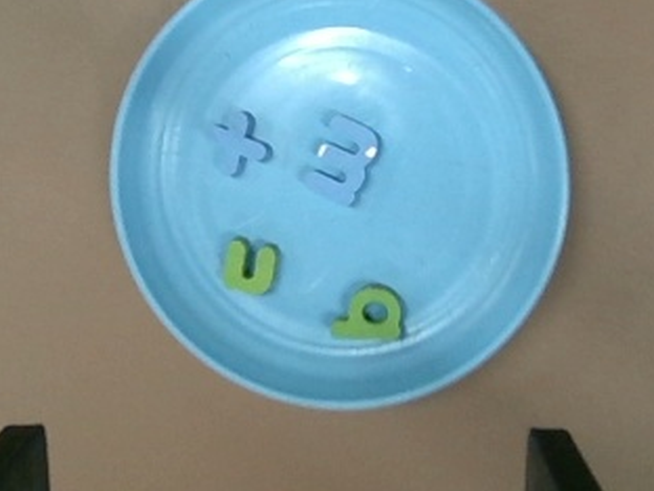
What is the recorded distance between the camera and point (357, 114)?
0.362m

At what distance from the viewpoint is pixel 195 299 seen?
1.251ft

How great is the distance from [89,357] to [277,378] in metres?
0.103

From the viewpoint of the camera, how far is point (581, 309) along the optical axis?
369 millimetres

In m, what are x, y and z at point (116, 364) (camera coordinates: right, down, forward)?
(-0.104, 0.058, 0.412)

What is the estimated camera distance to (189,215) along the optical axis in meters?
0.380

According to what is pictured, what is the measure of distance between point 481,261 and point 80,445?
22.4cm

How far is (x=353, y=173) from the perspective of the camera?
0.363m

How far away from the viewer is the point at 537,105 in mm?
332

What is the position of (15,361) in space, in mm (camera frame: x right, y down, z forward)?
(-158, 58, 420)

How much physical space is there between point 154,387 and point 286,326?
0.079 metres

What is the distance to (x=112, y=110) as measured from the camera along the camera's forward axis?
38.5cm

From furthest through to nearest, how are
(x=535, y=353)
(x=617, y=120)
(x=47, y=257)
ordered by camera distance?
1. (x=47, y=257)
2. (x=535, y=353)
3. (x=617, y=120)

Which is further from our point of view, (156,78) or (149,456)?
(149,456)

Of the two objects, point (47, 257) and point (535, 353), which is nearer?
point (535, 353)

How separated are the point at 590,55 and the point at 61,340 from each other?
28.7 cm

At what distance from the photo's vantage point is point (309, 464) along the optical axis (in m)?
0.406

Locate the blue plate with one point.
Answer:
(499, 95)
